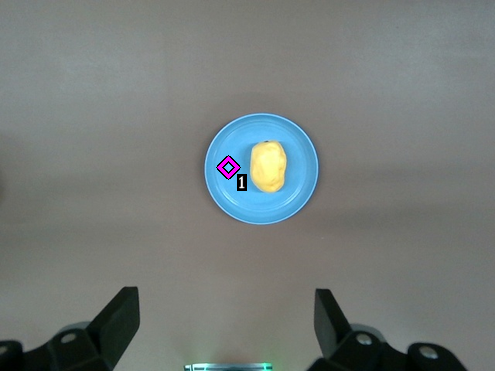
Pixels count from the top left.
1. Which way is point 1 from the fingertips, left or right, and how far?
Left: 23 mm
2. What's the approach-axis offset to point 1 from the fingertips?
379 mm
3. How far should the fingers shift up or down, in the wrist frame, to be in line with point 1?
Up: 51 mm
